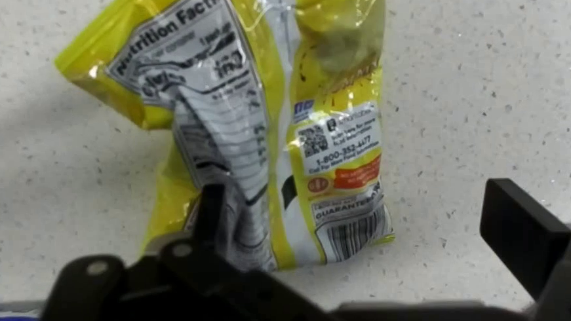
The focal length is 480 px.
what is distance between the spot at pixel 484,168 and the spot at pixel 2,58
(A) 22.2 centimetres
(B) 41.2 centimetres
(A)

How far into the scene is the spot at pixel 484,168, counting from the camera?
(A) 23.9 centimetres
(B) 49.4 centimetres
(A)

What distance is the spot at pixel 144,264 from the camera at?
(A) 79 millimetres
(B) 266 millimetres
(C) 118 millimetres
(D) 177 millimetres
(C)

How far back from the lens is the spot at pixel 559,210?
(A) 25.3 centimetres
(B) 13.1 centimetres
(A)

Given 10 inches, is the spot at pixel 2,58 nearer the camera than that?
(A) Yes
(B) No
(A)

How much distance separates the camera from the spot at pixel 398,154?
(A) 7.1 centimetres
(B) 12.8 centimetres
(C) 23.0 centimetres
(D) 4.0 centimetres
(C)

